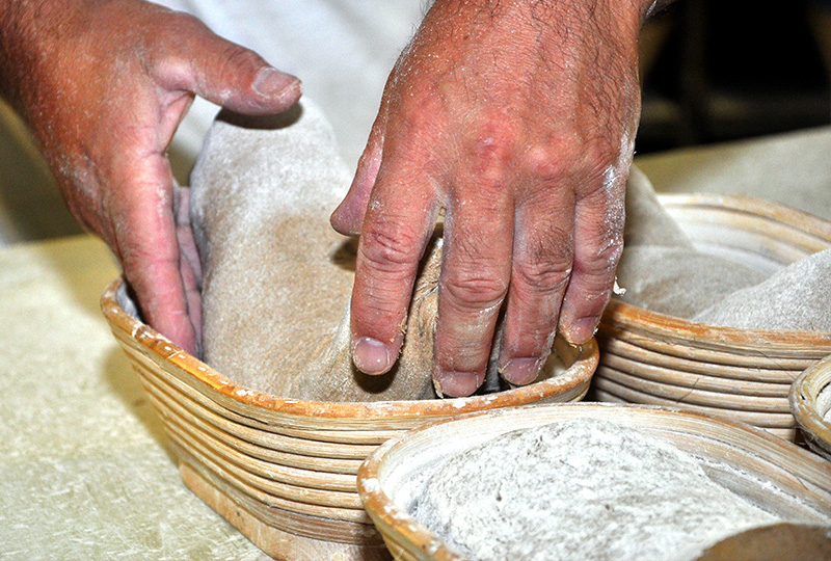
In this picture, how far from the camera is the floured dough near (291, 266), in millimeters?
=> Approximately 653mm.
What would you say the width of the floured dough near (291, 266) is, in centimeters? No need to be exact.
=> Around 11cm across.
